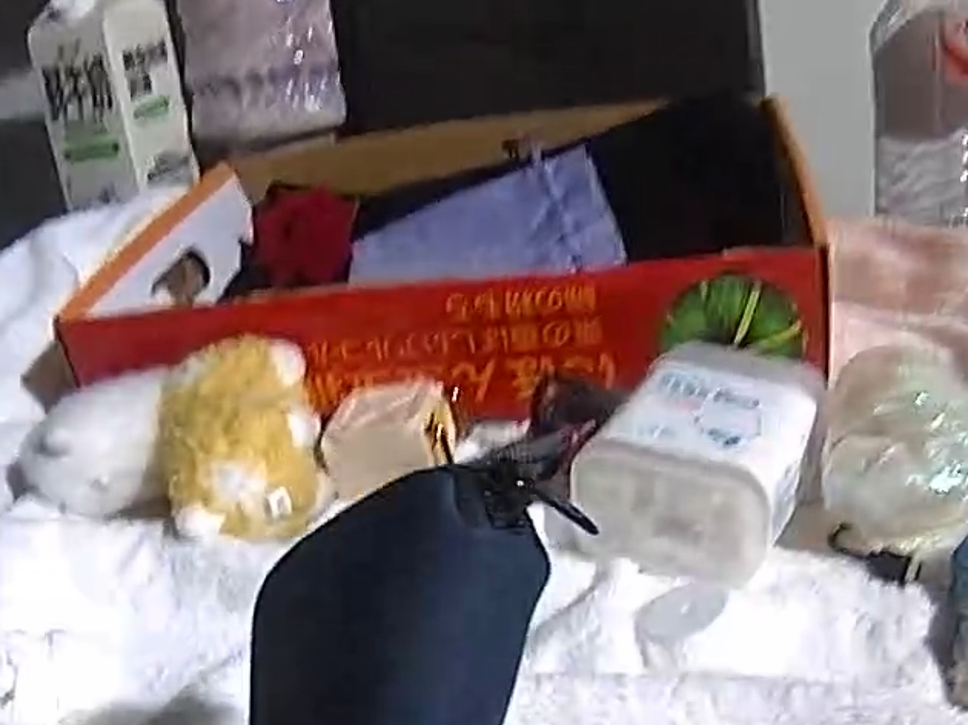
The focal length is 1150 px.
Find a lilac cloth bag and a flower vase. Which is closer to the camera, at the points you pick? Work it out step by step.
Lilac cloth bag: at (498, 223), depth ≈ 57.6 cm
Flower vase: at (260, 31), depth ≈ 68.2 cm
Comparison: 57.6 < 68.2
Closer: lilac cloth bag
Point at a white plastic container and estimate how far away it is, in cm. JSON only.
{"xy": [706, 438], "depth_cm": 32.6}
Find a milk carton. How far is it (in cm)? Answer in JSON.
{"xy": [106, 108], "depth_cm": 69.3}
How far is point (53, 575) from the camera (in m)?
0.378
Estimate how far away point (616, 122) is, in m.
0.574
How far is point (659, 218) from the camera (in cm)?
53.7
